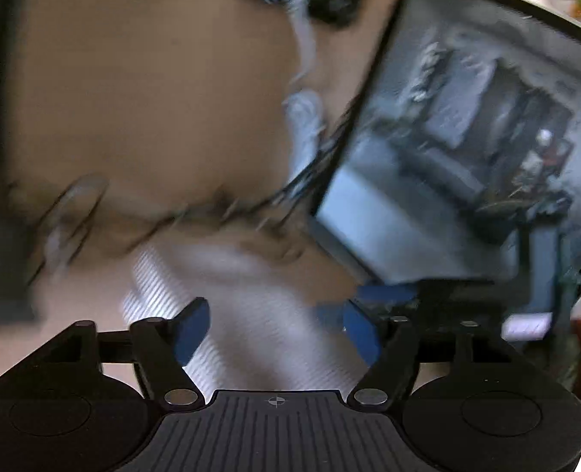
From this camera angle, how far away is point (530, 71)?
22.2 centimetres

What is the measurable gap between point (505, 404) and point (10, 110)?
1.280ft

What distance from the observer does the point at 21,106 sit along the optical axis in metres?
0.217

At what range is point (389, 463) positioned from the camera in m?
0.042

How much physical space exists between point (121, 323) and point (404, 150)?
1.164 ft

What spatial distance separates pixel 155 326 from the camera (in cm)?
9.9

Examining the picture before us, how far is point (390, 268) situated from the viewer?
394 millimetres

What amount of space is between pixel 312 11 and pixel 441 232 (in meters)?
0.310

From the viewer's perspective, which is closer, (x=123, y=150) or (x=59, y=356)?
(x=59, y=356)

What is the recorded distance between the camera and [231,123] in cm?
38.8

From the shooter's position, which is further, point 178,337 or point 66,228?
point 66,228

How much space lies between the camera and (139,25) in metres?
0.243

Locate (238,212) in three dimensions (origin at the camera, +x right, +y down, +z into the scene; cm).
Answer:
(-7.2, -3.3, 44.6)

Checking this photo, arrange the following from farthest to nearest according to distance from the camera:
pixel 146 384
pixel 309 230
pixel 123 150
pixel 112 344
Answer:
pixel 309 230 > pixel 123 150 > pixel 112 344 > pixel 146 384

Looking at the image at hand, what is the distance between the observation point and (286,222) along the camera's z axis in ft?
1.560

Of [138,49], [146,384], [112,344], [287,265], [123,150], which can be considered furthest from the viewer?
[287,265]

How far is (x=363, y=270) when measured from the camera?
1.383ft

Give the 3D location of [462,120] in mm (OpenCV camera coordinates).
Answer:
(187, -123, 299)

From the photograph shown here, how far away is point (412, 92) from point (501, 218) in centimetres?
17.3

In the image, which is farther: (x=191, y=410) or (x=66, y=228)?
(x=66, y=228)

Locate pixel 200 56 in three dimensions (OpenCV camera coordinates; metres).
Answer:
(-0.096, -0.197, 0.305)

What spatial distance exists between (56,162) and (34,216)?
6.4 cm

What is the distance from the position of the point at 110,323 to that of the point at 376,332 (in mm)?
247
